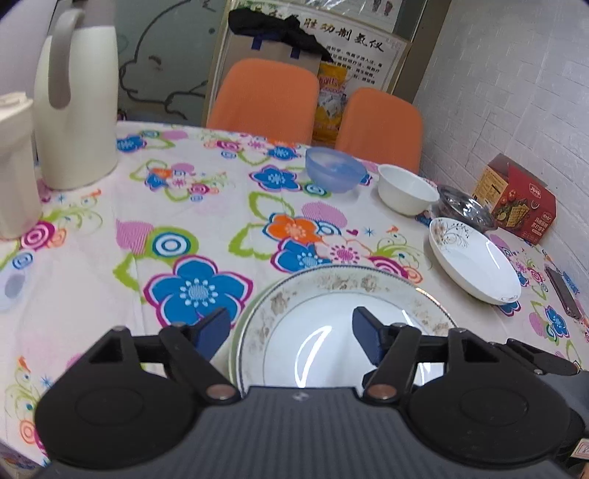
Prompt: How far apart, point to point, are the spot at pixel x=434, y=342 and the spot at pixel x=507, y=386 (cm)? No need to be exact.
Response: Somewhere around 4 centimeters.

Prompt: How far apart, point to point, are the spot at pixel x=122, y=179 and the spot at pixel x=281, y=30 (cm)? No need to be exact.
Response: Somewhere around 104 centimeters.

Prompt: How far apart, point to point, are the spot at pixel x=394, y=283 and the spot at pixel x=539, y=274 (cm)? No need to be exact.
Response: Somewhere around 51 centimeters.

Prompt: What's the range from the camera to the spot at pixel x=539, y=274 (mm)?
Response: 443 millimeters from the camera.

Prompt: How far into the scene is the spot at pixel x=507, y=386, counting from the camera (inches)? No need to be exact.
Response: Somewhere near 2 inches.

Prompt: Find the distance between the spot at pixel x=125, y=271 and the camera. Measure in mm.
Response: It's 205 millimeters away.

